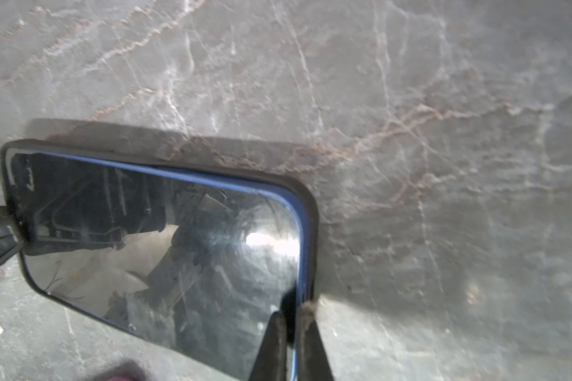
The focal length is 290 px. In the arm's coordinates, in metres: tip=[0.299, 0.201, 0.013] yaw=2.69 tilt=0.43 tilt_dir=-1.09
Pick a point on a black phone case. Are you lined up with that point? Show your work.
Black phone case: pixel (312, 228)
Where the gripper would land: (302, 294)
Gap right in the picture ≈ 0.004 m
Gap up in the picture ≈ 0.025 m
Picture right, in the arm's axes = (cos(yaw), sin(yaw)) = (cos(2.69), sin(2.69)) = (-0.900, 0.436)
Picture up, in the arm's axes = (-sin(yaw), cos(yaw)) = (-0.436, -0.900)
Move = gap right × picture right + gap up × picture up = 0.004 × (-0.900, 0.436) + 0.025 × (-0.436, -0.900) = (-0.015, -0.021) m
New position = tip + move = (0.299, 0.201) + (-0.015, -0.021) = (0.284, 0.180) m
Distance to move = √((-0.015)² + (-0.021)²) = 0.026 m
Lined up (within 0.02 m)? 0.026 ≥ 0.02, so no
